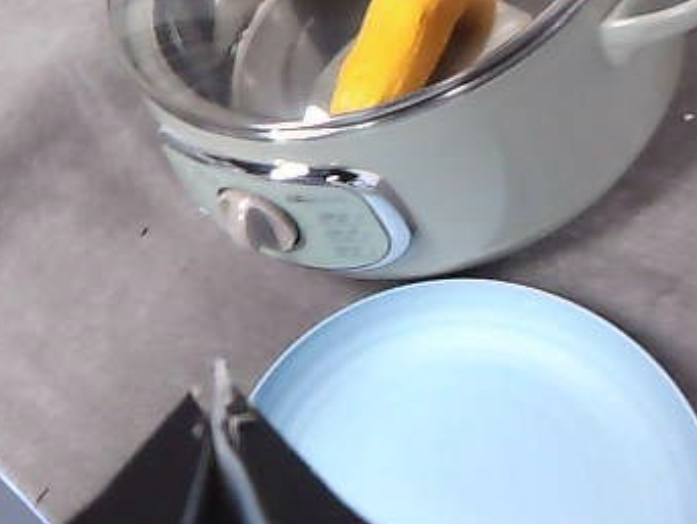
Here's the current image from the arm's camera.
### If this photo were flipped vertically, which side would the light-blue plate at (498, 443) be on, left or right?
Right.

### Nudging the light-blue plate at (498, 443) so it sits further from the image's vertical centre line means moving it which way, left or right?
Right.

